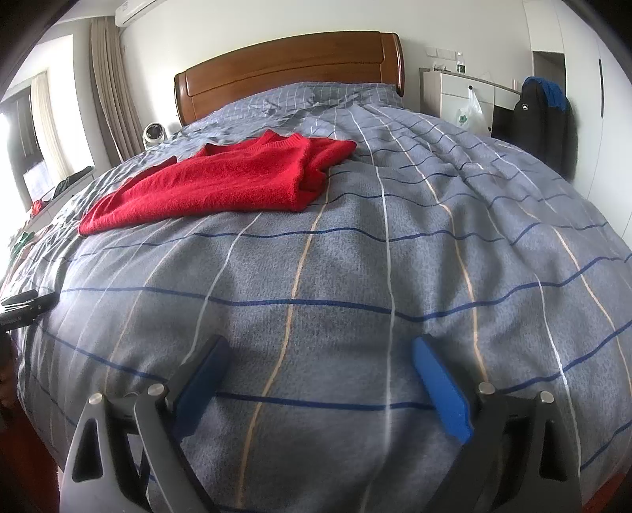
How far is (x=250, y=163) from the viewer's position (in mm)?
238

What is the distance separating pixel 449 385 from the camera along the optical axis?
2.47 inches

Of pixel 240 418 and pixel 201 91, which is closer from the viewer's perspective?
pixel 240 418

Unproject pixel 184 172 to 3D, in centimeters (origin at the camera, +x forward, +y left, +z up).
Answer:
(24.3, 16.2, 11.9)

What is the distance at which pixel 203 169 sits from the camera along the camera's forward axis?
9.49 inches

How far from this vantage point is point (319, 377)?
0.084 meters

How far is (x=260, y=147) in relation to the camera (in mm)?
330

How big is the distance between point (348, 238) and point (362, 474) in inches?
4.63

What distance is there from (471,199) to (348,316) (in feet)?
0.528

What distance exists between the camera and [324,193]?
0.641 feet

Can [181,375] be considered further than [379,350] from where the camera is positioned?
No

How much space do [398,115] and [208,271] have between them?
0.567 meters

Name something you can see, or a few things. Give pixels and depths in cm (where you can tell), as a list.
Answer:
- cover (355, 275): 11.6 cm
- dark jacket (544, 121)

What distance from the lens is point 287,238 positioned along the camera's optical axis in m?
0.151

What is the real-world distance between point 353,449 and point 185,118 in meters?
2.338

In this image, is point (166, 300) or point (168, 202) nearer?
point (166, 300)

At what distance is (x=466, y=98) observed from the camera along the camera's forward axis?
102.3cm

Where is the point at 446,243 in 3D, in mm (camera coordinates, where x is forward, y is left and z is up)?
(136, -79, 18)
